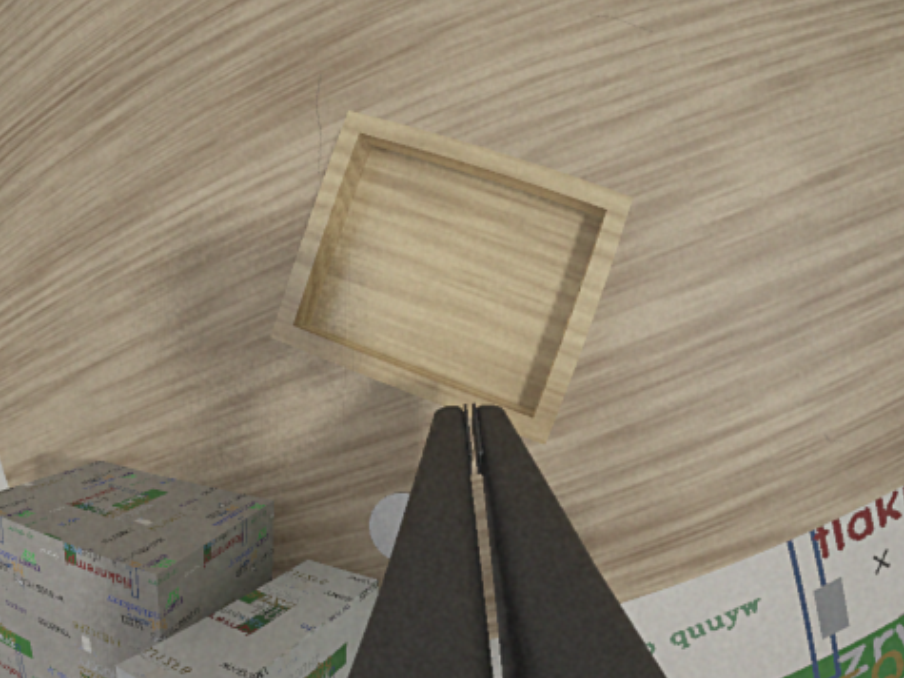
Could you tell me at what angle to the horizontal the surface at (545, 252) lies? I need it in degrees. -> 0 degrees
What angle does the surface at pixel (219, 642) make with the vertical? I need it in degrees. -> 0 degrees
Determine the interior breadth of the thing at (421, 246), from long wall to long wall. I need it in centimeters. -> 6.0cm
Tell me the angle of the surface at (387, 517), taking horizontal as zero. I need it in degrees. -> 0 degrees
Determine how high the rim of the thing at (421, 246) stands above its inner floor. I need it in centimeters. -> 1.4cm
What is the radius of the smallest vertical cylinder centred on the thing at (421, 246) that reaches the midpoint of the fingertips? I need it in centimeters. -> 3.5cm
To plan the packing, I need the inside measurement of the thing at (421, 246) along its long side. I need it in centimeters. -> 7.4cm
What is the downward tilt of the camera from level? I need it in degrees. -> 81 degrees
